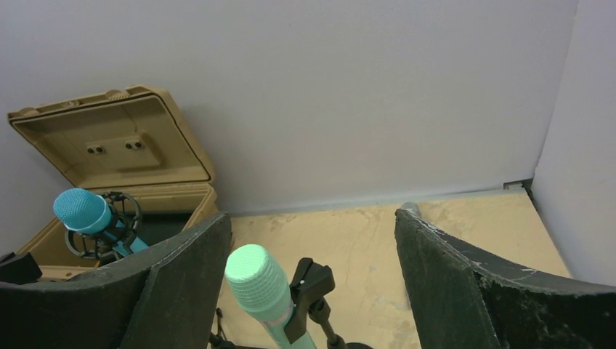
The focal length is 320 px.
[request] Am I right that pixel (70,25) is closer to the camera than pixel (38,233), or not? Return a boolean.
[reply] True
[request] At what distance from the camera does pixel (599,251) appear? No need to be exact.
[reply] Roughly 489 mm.
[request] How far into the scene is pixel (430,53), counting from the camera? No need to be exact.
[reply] Roughly 544 mm.
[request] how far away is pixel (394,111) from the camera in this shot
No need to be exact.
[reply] Roughly 627 mm.
